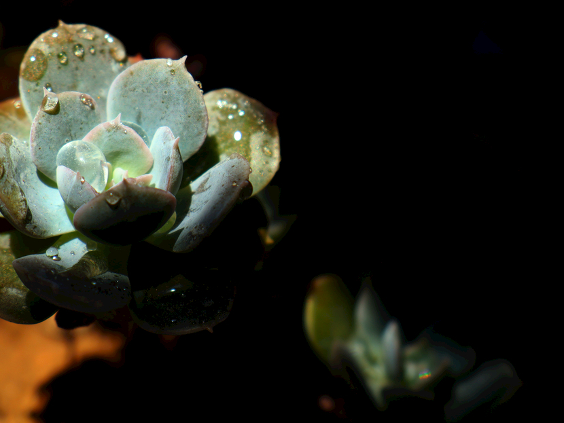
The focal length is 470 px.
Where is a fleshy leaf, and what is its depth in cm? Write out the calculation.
Position in the image: (75, 276)
Opposite edges: (15, 260), (130, 292)
Apparent span = sqrt((130 - 15)^2 + (292 - 260)^2) = 119 px
Real span: about 2.3 cm
Depth = focal length * real span / apparent span = 470 * 2.3 / 119 = 9.1 cm
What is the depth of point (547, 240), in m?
0.129
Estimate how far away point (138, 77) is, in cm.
10.4
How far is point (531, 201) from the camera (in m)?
0.124
